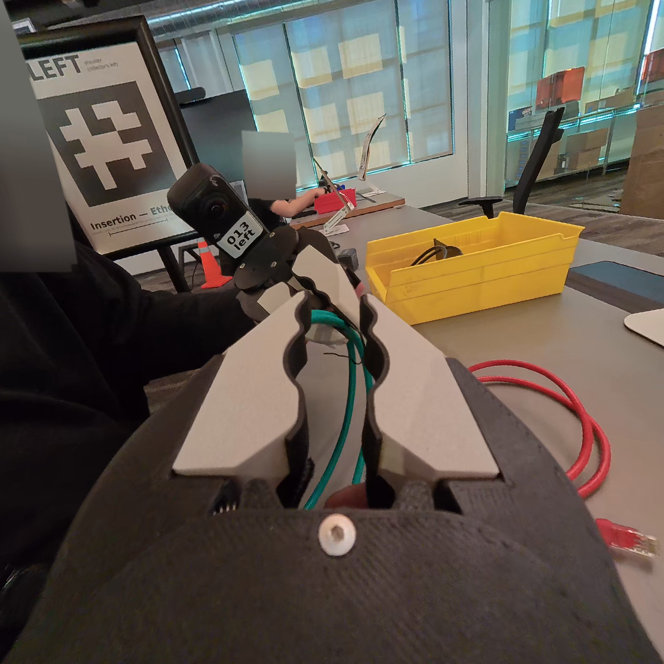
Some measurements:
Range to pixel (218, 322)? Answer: approx. 39.7 cm
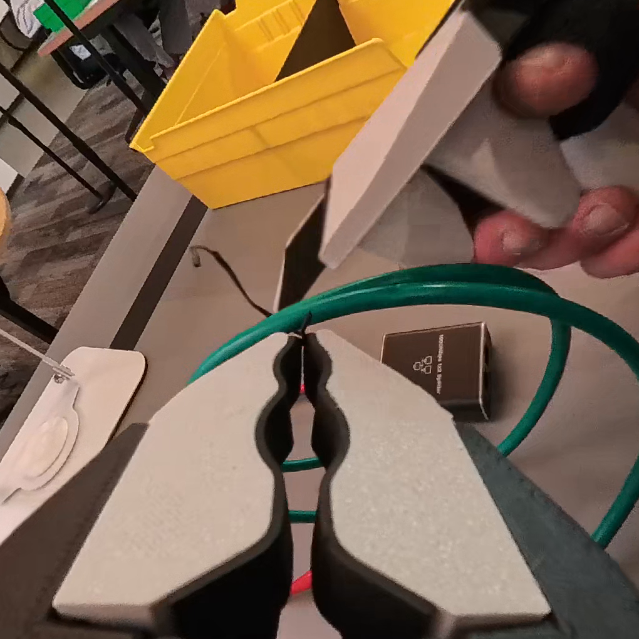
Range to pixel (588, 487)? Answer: approx. 21.8 cm
